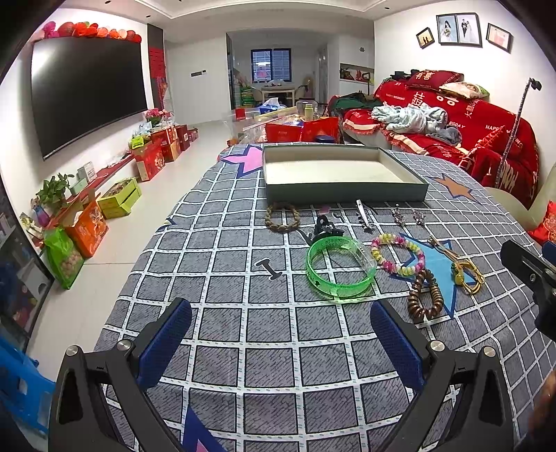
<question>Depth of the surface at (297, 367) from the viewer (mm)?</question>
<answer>142 millimeters</answer>
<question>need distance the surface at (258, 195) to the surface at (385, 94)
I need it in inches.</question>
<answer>120.3 inches</answer>
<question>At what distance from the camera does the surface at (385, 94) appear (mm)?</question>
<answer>2213 millimeters</answer>
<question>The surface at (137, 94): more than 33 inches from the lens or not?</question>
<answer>yep</answer>
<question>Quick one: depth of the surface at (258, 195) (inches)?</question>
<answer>13.6 inches</answer>
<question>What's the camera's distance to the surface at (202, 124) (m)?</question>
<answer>4.131 meters</answer>
